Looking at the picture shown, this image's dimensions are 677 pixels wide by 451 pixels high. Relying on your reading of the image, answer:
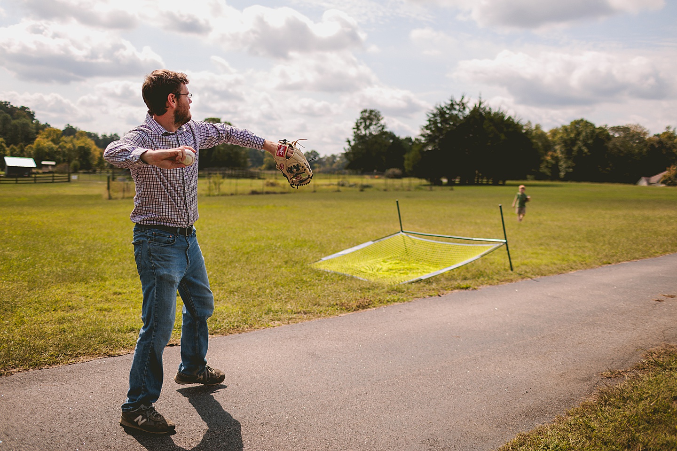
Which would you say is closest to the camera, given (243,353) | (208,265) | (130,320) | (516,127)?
(243,353)

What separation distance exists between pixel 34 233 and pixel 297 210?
1243 cm

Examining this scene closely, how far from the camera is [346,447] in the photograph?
2.77 m

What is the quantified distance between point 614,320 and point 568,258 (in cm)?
495

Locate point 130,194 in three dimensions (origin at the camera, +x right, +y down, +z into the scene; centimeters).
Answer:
(-1500, -226, 3066)

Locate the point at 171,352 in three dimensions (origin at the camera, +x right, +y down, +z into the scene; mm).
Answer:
(-1675, 1274, 4250)

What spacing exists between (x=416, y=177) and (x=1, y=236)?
202 feet

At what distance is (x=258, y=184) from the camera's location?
152ft

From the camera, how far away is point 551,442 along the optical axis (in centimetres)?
282

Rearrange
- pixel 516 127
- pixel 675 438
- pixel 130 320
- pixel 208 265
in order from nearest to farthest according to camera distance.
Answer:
pixel 675 438 → pixel 130 320 → pixel 208 265 → pixel 516 127

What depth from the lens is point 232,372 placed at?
3.83 metres

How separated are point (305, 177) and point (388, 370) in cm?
192

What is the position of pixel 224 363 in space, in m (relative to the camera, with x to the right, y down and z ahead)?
(-1.08, 1.31, 4.02)

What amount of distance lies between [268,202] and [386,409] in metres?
26.3

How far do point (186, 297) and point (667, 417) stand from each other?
12.1 ft

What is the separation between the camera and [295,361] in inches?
160

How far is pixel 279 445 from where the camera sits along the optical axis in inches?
110

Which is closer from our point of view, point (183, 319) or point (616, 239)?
point (183, 319)

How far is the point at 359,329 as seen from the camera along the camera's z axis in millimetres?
5020

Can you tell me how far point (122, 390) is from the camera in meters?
3.41

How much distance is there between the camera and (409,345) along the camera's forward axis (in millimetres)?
4539

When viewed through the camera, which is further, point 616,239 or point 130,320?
point 616,239

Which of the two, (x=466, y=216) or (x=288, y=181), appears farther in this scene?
(x=466, y=216)
